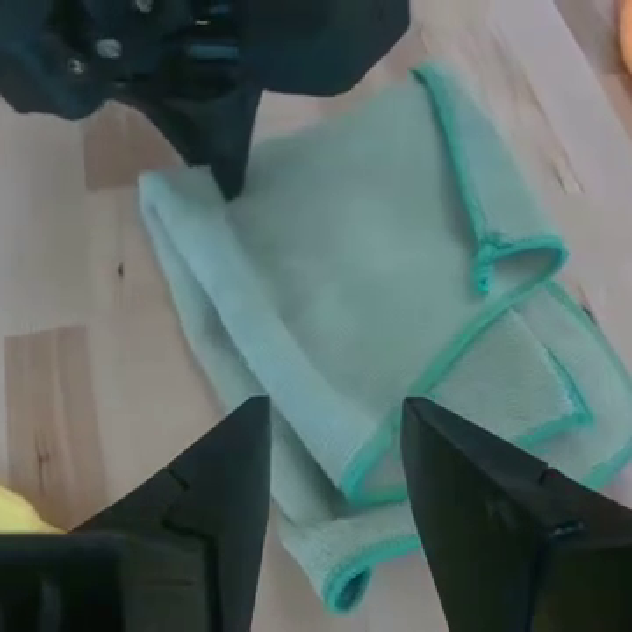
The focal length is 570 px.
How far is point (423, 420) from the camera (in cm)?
9.3
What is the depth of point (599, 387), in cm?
26.7
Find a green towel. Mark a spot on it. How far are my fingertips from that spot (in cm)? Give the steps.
Where the fingertips would meet: pixel (338, 417), depth: about 10.9 cm
Green towel: pixel (369, 295), depth: about 27.3 cm
Ahead = object depth - fingertip depth = 27.3 - 10.9 = 16.4 cm
Right of the fingertips: about 3.1 cm
Down from the fingertips: about -3.0 cm
Distance = sqrt(ahead^2 + right^2 + down^2) = sqrt(16.4^2 + 3.1^2 + (-3.0)^2) = 17.0 cm
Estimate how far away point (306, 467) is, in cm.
23.4
